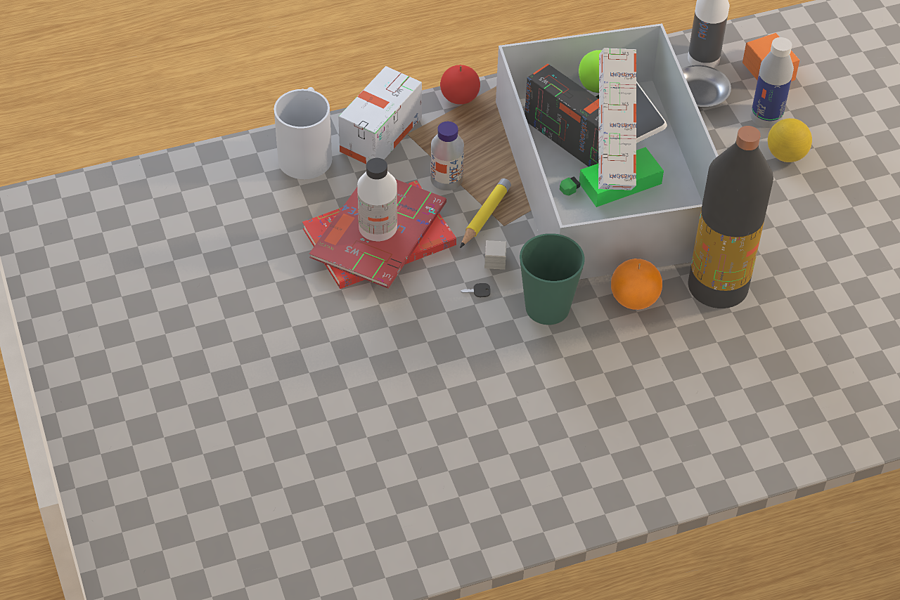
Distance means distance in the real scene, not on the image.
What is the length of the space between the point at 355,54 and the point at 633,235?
1793 mm

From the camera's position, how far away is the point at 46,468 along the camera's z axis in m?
1.910

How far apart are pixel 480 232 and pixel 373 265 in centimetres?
18.2

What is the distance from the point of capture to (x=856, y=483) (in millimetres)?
3516

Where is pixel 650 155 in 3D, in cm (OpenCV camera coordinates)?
(30.3, -21.9, 276.4)

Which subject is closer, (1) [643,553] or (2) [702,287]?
(2) [702,287]

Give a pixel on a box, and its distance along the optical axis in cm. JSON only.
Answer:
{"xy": [564, 113], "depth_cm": 275.6}

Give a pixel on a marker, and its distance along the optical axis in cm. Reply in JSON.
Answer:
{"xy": [486, 210], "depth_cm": 270.7}

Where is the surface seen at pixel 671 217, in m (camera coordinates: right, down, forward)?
(0.313, -0.117, 2.585)

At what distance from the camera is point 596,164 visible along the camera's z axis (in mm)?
2751

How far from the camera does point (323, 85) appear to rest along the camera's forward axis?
4188 mm

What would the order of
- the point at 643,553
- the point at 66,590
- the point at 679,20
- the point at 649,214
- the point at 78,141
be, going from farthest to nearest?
the point at 679,20 > the point at 78,141 > the point at 643,553 > the point at 649,214 > the point at 66,590

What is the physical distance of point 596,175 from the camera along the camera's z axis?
2735mm

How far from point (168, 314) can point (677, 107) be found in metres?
0.838

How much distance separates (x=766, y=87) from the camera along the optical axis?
2792mm

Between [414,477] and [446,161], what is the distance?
525mm

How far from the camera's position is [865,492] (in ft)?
11.494

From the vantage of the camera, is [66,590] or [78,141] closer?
[66,590]

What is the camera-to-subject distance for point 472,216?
8.936 ft
